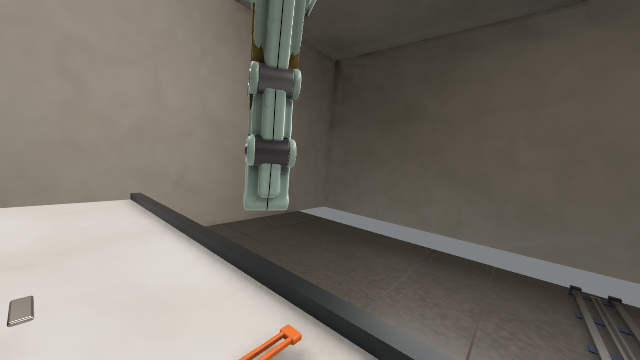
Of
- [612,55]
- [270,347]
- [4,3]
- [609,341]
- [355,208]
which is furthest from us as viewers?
[355,208]

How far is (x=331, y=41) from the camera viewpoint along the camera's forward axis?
402.9 cm

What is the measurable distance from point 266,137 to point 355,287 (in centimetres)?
202.7

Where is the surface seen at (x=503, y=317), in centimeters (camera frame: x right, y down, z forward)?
(129.6, 97.1, 171.0)

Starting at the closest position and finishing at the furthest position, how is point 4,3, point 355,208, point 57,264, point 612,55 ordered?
1. point 57,264
2. point 4,3
3. point 612,55
4. point 355,208

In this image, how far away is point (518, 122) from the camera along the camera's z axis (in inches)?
119.38

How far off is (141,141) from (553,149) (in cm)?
462.9

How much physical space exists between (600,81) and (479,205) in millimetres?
1779

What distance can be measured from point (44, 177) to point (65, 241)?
2450 millimetres

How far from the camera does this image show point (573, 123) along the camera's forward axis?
272.6cm

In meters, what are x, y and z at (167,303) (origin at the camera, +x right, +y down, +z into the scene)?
(-0.197, 0.159, 0.312)

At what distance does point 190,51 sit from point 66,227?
2922 millimetres

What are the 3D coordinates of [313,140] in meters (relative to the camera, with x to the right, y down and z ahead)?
(-0.124, -0.751, 4.602)

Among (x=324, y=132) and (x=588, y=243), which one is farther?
(x=324, y=132)

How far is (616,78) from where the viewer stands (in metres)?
2.52

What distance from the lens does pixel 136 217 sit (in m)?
0.66

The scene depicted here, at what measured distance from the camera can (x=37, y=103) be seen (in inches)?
78.35

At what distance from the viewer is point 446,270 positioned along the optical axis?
7.917ft

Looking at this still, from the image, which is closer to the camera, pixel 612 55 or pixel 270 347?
pixel 270 347

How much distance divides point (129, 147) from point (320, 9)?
2.82 meters

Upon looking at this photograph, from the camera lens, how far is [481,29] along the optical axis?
3258mm

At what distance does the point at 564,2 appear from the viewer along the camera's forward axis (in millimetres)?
2702
